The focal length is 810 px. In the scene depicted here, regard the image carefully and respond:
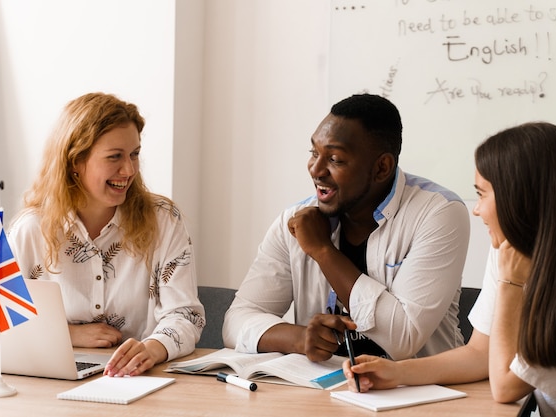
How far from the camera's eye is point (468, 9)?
3.36 metres

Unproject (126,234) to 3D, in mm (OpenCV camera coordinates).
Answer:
(-436, 75, 2324)

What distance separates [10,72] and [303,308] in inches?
80.7

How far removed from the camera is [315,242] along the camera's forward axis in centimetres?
226

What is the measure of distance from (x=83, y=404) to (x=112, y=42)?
2.25 m

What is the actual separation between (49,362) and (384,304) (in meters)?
0.85

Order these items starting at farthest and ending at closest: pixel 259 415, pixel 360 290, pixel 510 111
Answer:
1. pixel 510 111
2. pixel 360 290
3. pixel 259 415

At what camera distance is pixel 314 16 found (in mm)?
3569

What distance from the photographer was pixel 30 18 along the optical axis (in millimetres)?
3661

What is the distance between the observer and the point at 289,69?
143 inches

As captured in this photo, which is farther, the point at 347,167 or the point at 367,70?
the point at 367,70

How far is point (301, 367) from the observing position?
1906 mm

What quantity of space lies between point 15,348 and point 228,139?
2048mm

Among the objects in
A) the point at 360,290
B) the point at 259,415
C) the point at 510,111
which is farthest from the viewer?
the point at 510,111

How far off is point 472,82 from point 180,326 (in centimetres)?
184

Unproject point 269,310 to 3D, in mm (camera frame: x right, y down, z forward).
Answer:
(-25, 302, 2396)

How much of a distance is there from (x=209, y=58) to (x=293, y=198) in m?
0.76

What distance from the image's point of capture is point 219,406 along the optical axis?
1.62m

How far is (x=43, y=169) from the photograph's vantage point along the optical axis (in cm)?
239

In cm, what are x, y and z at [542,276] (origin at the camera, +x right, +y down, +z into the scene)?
(53, 14, 163)

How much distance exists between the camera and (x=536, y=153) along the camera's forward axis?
168cm

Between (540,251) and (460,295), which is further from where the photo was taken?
(460,295)

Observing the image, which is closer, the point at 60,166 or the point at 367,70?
the point at 60,166
